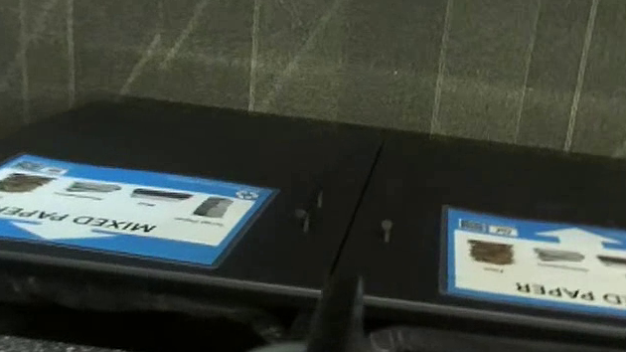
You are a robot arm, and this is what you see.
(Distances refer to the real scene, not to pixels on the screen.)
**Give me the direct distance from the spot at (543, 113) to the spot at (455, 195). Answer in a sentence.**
They're about 0.395 m apart.

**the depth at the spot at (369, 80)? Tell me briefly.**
Roughly 1.204 m from the viewpoint.

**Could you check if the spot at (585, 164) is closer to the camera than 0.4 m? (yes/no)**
no

